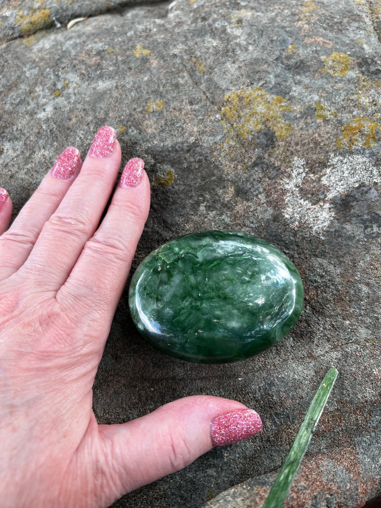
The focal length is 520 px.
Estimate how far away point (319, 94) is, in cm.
26.0
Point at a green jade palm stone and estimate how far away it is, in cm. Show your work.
Position in the image: (215, 296)
Edge pixels: (128, 301), (302, 292)
Size in the image = √((302 − 128)² + (301 − 292)²) = 174 px
Actual size ≈ 7.0 cm
Depth = focal length × actual size ÷ size in the image = 520 × 7.0 ÷ 174 = 20.9 cm
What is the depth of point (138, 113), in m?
0.27
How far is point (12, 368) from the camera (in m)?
0.20
